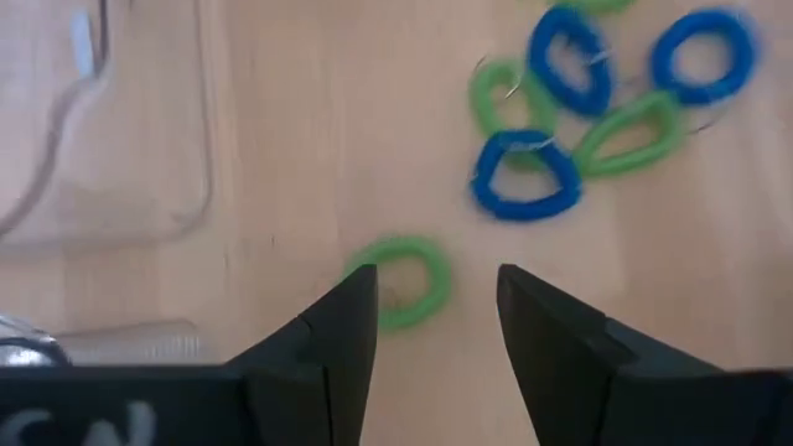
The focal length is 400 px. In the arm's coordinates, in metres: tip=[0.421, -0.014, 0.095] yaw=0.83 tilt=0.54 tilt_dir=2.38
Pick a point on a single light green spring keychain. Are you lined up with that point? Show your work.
Single light green spring keychain: at (399, 283)
Spot straight below the gripper: (412, 292)
Offset right in the picture ≈ -0.007 m
Offset up in the picture ≈ 0.005 m
Picture right, in the arm's axes = (cos(yaw), sin(yaw)) = (cos(0.83), sin(0.83)) = (0.675, 0.738)
Picture up, in the arm's axes = (-sin(yaw), cos(yaw)) = (-0.738, 0.675)
Move = offset right * picture right + offset up * picture up = -0.007 * (0.675, 0.738) + 0.005 * (-0.738, 0.675) = (-0.008, -0.002) m
Target = tip + move = (0.421, -0.014) + (-0.008, -0.002) = (0.413, -0.016) m
Length of the move = sqrt((-0.008)^2 + (-0.002)^2) = 0.008 m
Lined up (within 0.02 m)? 0.008 < 0.02, so yes
